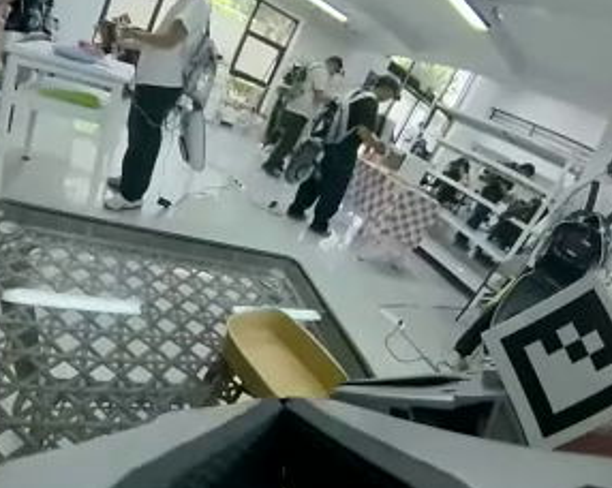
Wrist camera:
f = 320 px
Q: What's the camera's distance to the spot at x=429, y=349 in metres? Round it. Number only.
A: 2.0
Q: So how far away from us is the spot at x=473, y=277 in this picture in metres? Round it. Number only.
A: 3.6
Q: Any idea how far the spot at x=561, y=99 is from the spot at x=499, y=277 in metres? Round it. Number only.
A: 2.5
